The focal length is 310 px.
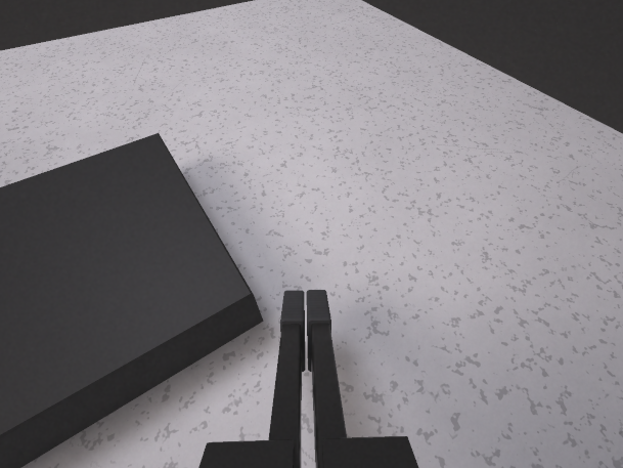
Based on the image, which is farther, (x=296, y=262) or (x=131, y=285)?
(x=296, y=262)

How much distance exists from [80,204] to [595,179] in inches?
11.85

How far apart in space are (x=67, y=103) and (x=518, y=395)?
370mm

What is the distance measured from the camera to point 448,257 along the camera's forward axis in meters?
0.165

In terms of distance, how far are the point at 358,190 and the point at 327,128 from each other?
0.069 metres

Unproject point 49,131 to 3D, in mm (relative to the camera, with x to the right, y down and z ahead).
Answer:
(-204, -80, 241)

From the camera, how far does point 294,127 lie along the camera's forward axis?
238mm

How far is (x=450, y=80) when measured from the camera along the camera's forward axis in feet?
0.906

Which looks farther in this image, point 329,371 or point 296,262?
point 296,262

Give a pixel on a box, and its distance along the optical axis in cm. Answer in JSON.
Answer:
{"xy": [96, 296], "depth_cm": 12.3}

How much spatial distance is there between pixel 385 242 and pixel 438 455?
0.096 meters

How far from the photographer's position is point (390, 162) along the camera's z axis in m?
0.211

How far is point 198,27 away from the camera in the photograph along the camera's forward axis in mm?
361

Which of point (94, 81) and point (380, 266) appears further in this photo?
point (94, 81)

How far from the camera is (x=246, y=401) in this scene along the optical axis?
12.5cm

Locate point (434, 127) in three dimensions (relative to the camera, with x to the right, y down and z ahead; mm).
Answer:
(94, -81, 234)

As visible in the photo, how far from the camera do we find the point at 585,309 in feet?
0.478

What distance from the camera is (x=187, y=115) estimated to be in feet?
0.822
